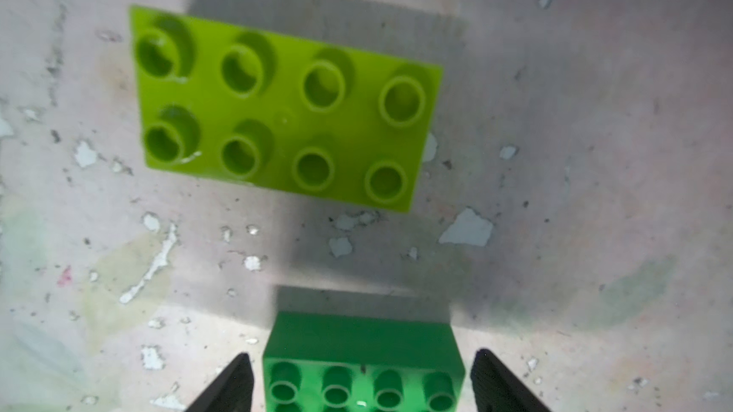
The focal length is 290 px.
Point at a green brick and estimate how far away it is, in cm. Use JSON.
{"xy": [266, 109], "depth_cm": 6.2}
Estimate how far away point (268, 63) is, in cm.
5.9
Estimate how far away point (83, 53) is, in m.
0.078
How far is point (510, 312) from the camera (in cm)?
10.5
